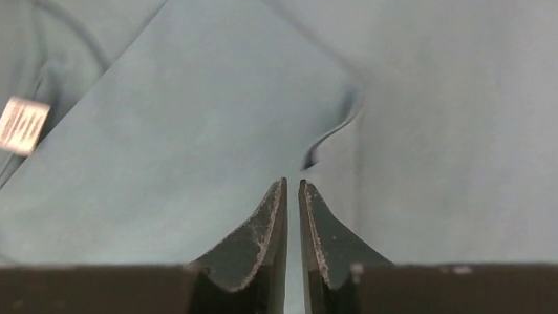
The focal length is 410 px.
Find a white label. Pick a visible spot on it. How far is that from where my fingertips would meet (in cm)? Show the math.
Where the fingertips would meet: at (292, 193), depth ~ 14.9 cm
White label: at (17, 133), depth ~ 22.5 cm
Forward = object depth - fingertip depth = 22.5 - 14.9 = 7.6 cm
Right of the fingertips ~ -15.3 cm
Down from the fingertips ~ -2.2 cm
Straight-line distance = sqrt(forward**2 + right**2 + down**2) = sqrt(7.6**2 + (-15.3)**2 + (-2.2)**2) = 17.2 cm
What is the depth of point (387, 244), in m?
0.249
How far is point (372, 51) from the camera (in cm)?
24.5
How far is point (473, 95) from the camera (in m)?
0.250
